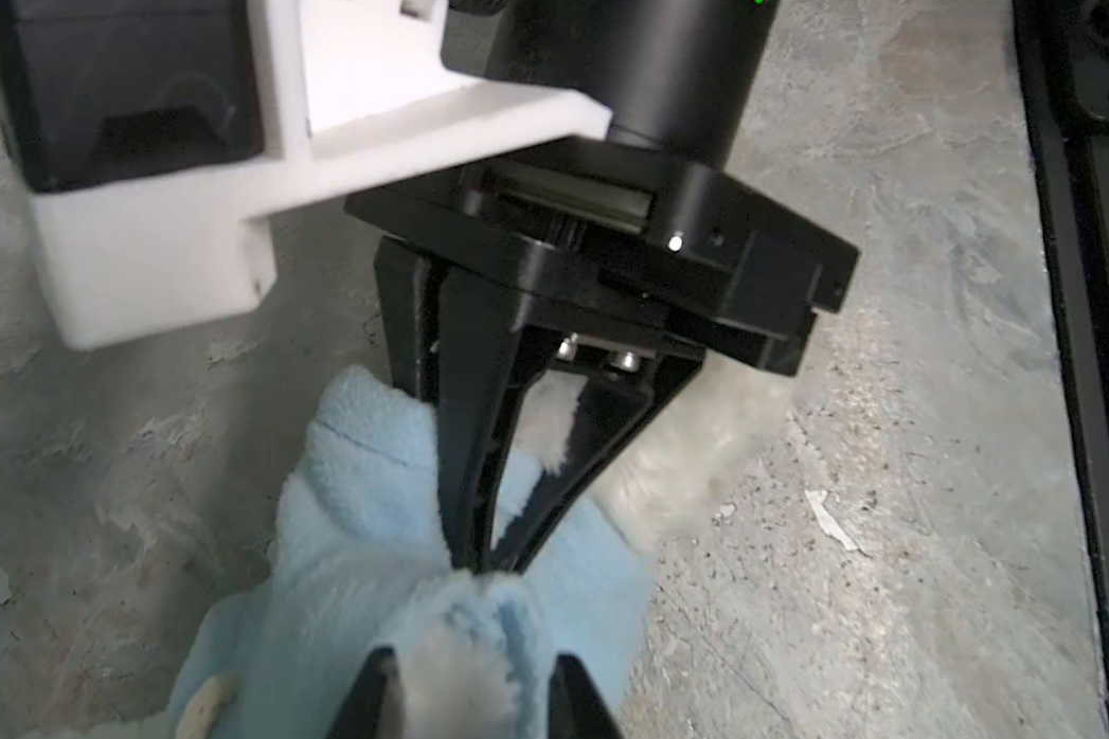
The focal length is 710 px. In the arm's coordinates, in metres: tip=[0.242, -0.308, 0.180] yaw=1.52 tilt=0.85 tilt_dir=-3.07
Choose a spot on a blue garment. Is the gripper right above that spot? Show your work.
Blue garment: at (585, 592)
Spot straight below the gripper: (532, 615)
Offset right in the image ≈ 0.018 m
Offset up in the image ≈ 0.009 m
Image right, in the arm's axes = (cos(yaw), sin(yaw)) = (cos(1.52), sin(1.52)) = (0.051, 0.999)
Image up, in the arm's axes = (-sin(yaw), cos(yaw)) = (-0.999, 0.051)
Move = offset right · image right + offset up · image up = 0.018 · (0.051, 0.999) + 0.009 · (-0.999, 0.051) = (-0.008, 0.018) m
Target = tip + move = (0.242, -0.308) + (-0.008, 0.018) = (0.234, -0.290) m
Length of the move = √((-0.008)² + 0.018²) = 0.01970 m
Lined up (within 0.02 m)? 0.01970 < 0.02, so yes
